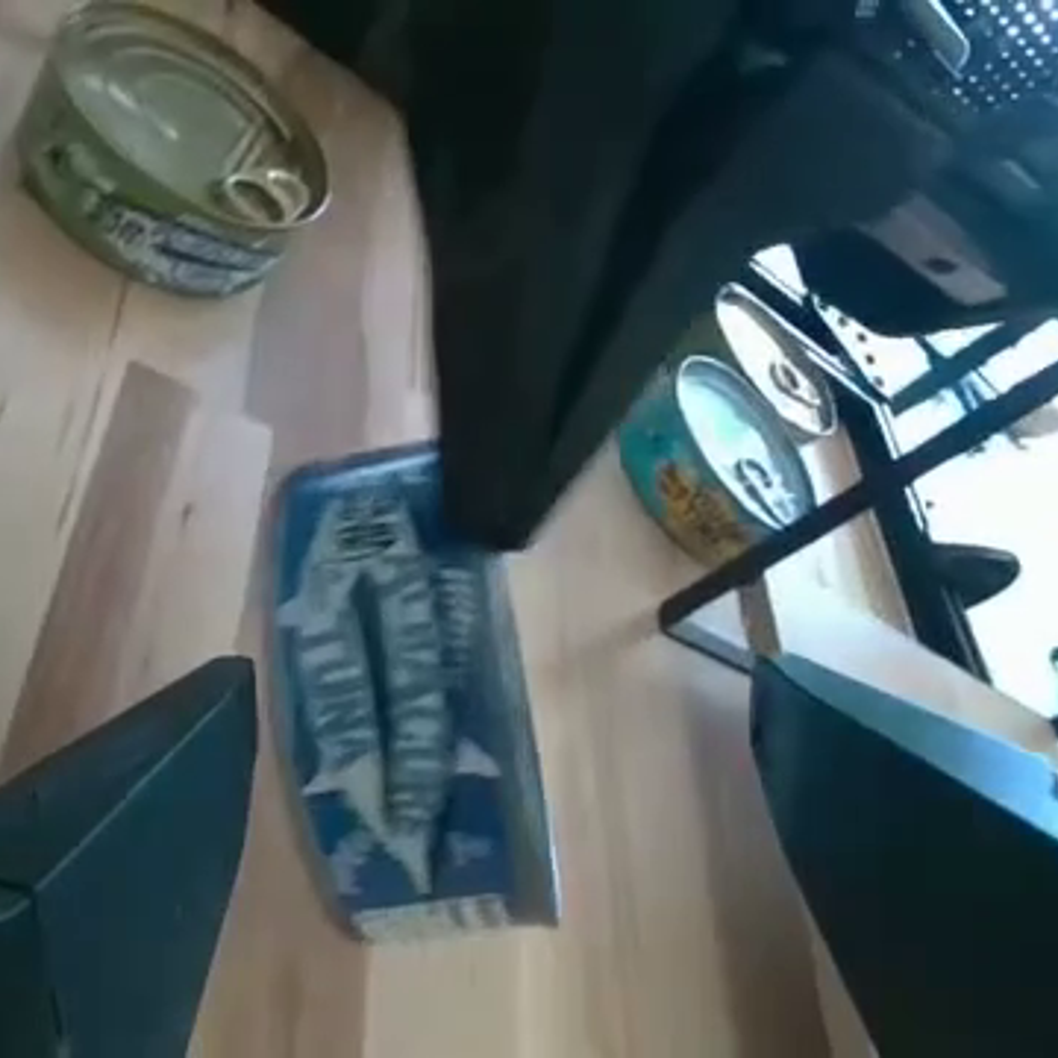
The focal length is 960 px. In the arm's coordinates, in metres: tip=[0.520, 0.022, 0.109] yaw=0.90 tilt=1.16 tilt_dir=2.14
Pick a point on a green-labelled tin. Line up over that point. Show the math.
Green-labelled tin: pixel (177, 174)
Spot straight below the gripper: (426, 749)
Offset right in the image ≈ -0.037 m
Offset up in the image ≈ 0.184 m
Image right, in the arm's axes = (cos(yaw), sin(yaw)) = (cos(0.90), sin(0.90)) = (0.622, 0.783)
Image up, in the arm's axes = (-sin(yaw), cos(yaw)) = (-0.783, 0.622)
Move = offset right × image right + offset up × image up = -0.037 × (0.622, 0.783) + 0.184 × (-0.783, 0.622) = (-0.167, 0.085) m
Target = tip + move = (0.520, 0.022) + (-0.167, 0.085) = (0.353, 0.107) m
Length of the move = √((-0.167)² + 0.085²) = 0.187 m
Lined up before the move (within 0.02 m)? 0.187 ≥ 0.02, so no
